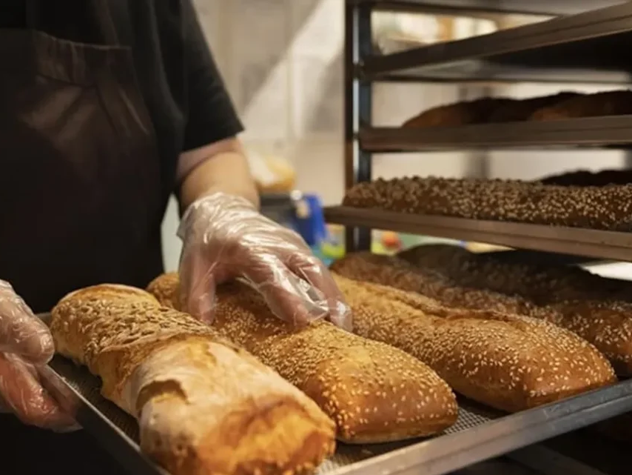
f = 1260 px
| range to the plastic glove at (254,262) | 1.22 meters |
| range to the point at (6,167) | 1.30 meters |
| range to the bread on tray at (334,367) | 1.07 meters |
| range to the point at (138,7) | 1.42 meters |
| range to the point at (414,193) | 1.44 meters |
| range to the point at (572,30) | 1.20 meters |
